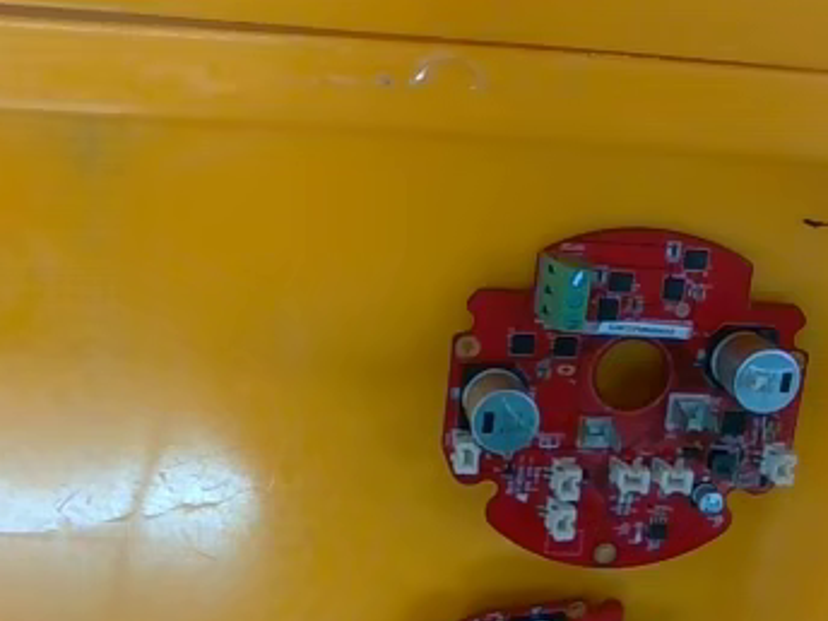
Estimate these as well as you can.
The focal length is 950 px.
Tell me the width of the round red circuit board @ (595, 463) in the real world. Use centimeters. Answer in JSON.
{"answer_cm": 9.1}
